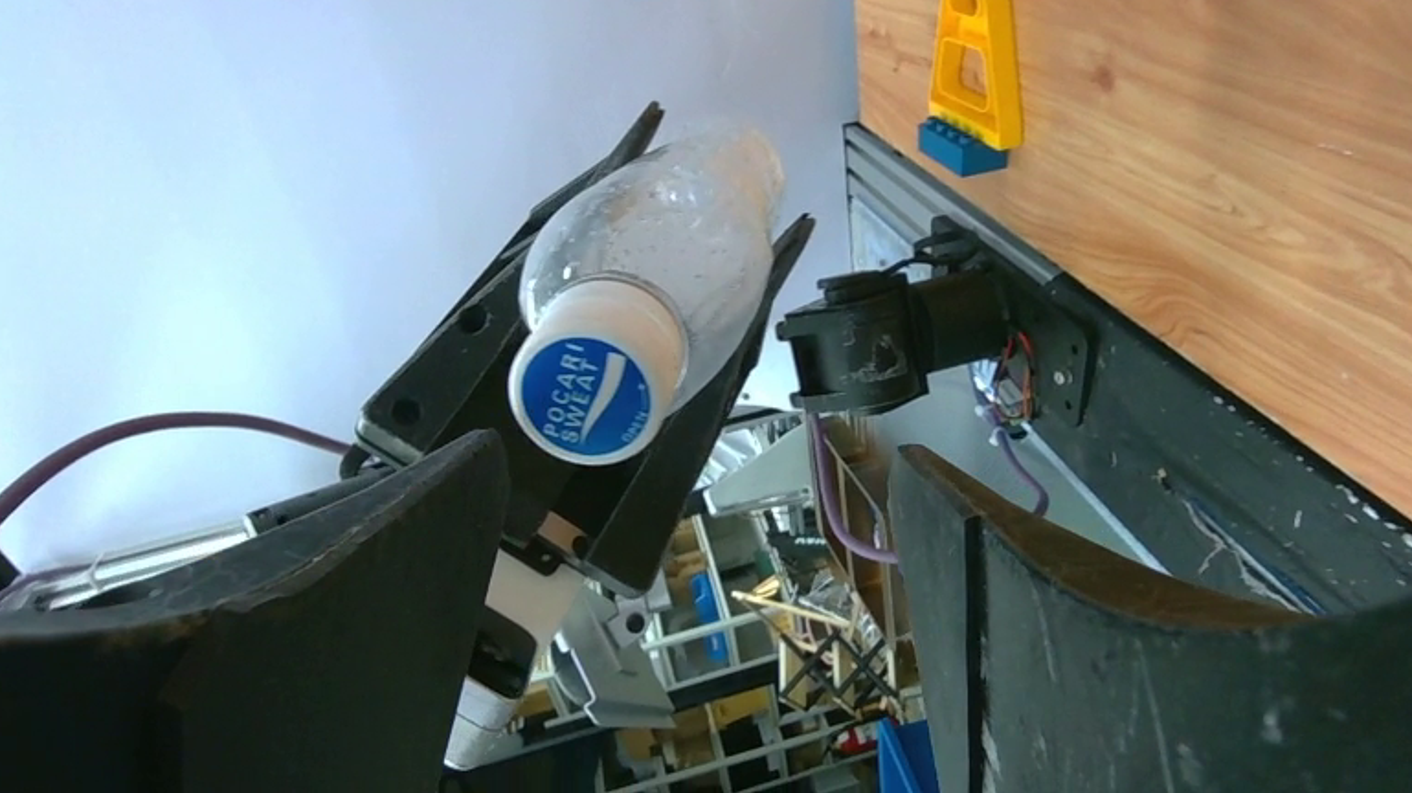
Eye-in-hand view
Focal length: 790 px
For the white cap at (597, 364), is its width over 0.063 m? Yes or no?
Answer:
no
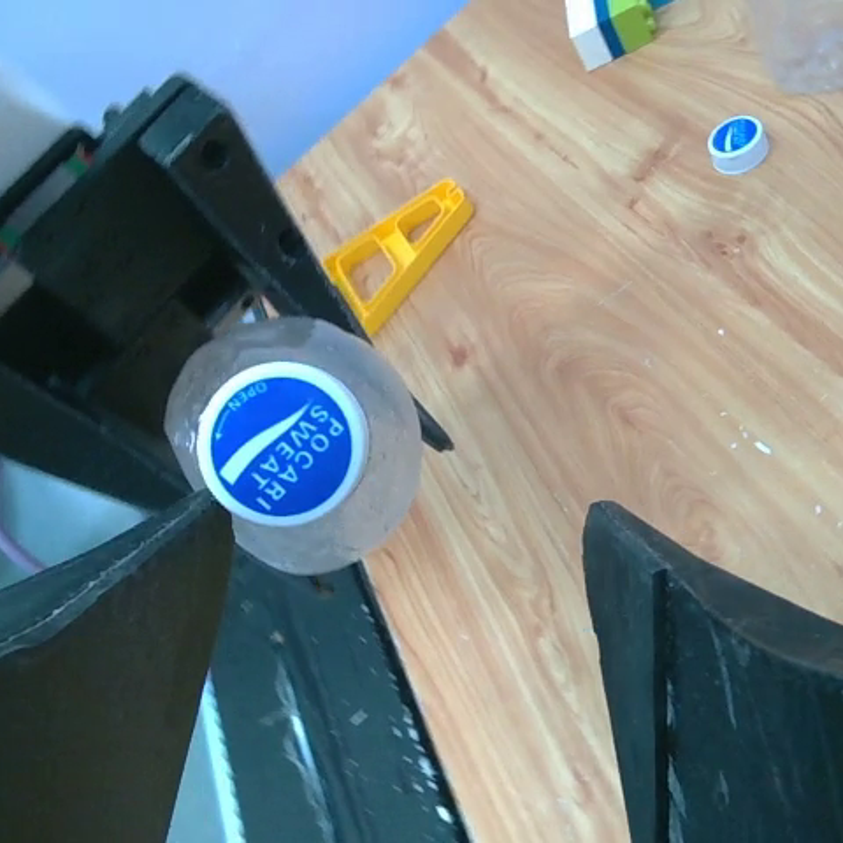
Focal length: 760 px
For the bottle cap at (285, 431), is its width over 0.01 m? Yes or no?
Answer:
yes
